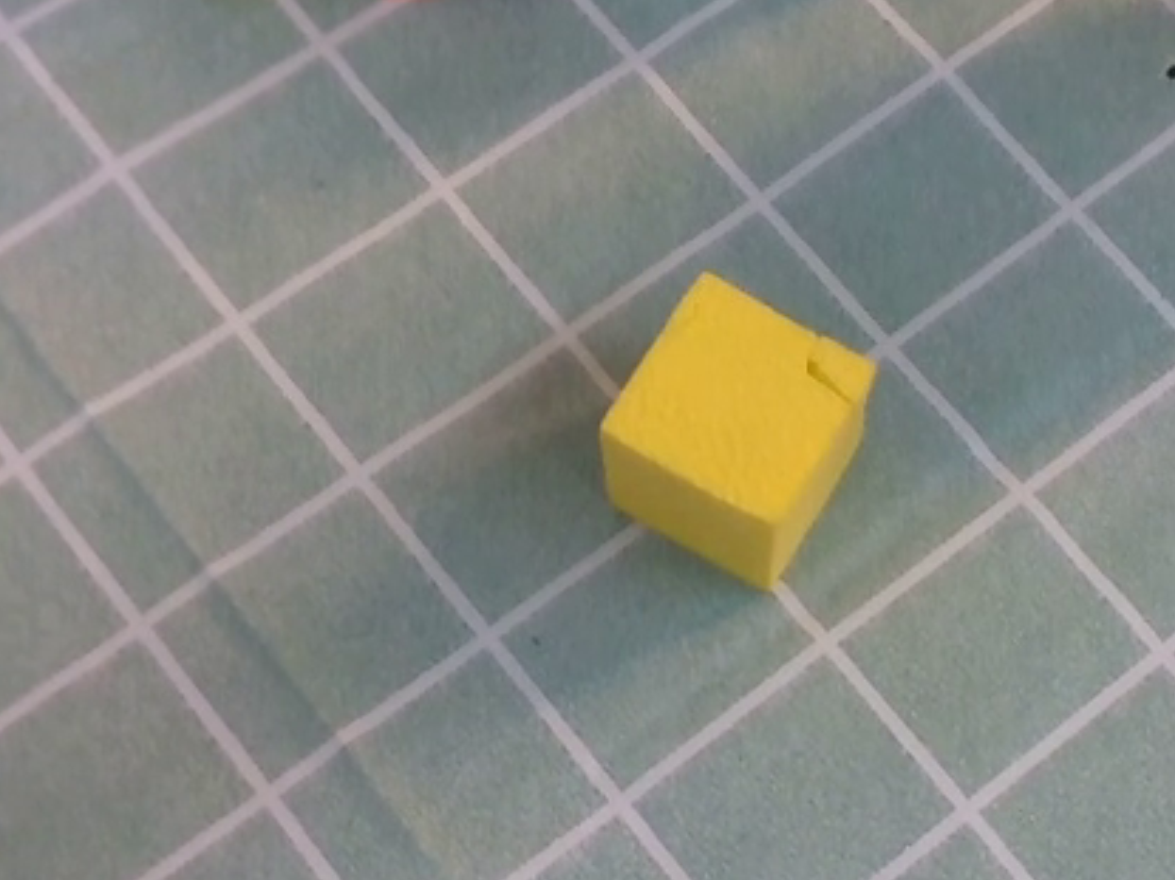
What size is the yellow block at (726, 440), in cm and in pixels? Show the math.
Physical span ≈ 4.7 cm
Endpoints: (671, 539), (792, 324)
Span in the image = √((792 - 671)² + (539 - 324)²) = 247 px
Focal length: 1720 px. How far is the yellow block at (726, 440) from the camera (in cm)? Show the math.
Depth = focal length · physical span / span in the image = 1720 · 4.7 / 247 = 32.7 cm
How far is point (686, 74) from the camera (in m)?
0.368
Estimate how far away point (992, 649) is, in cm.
32.9
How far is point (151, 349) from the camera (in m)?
0.343
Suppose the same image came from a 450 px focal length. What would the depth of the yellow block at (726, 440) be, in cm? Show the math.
Depth = focal length · physical span / span in the image = 450 · 4.7 / 247 = 8.6 cm
